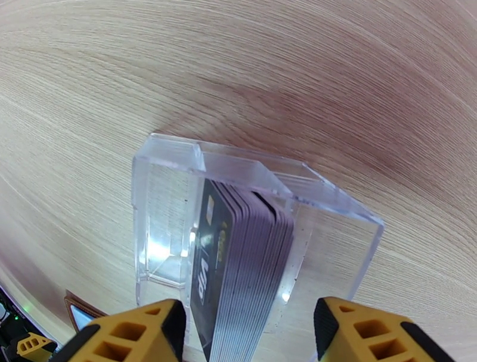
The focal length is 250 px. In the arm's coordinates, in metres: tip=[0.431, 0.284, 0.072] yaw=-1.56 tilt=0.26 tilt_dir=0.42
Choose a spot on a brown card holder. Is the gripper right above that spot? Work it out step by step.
Brown card holder: pixel (71, 299)
Going straight down, the gripper lands at: (262, 242)
Offset right in the image: about -0.209 m
Offset up in the image: about -0.100 m
Image right, in the arm's axes = (cos(yaw), sin(yaw)) = (cos(-1.56), sin(-1.56)) = (0.011, -1.000)
Image up, in the arm's axes = (-sin(yaw), cos(yaw)) = (1.000, 0.011)
Move = offset right * image right + offset up * image up = -0.209 * (0.011, -1.000) + (-0.100) * (1.000, 0.011) = (-0.102, 0.208) m
Goal = tip + move = (0.431, 0.284) + (-0.102, 0.208) = (0.329, 0.492) m
Distance to move = sqrt((-0.102)^2 + 0.208^2) = 0.232 m
Lined up (within 0.02 m)? 0.232 >= 0.02, so no
